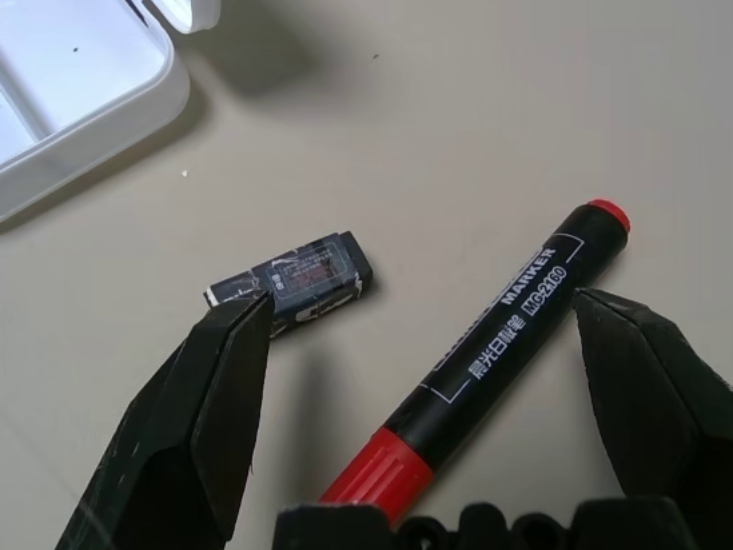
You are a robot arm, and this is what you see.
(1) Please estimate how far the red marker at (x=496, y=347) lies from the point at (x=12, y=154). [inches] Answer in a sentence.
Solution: Measured in 3D, the distance from the red marker at (x=496, y=347) to the point at (x=12, y=154) is 5.9 in.
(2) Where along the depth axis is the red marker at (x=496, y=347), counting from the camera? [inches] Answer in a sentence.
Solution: The z-distance from the camera to the red marker at (x=496, y=347) is 5.2 in.
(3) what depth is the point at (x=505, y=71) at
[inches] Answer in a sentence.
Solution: Along the camera's viewing axis, the point at (x=505, y=71) is 7.1 in out.
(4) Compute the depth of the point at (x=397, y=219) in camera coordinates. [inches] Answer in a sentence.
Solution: The depth of the point at (x=397, y=219) is 6.2 in.
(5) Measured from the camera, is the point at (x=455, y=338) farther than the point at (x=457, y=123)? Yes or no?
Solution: no
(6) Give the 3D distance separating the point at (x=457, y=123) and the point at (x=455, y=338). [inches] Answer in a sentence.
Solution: The point at (x=457, y=123) and the point at (x=455, y=338) sit about 2.8 in from each other.
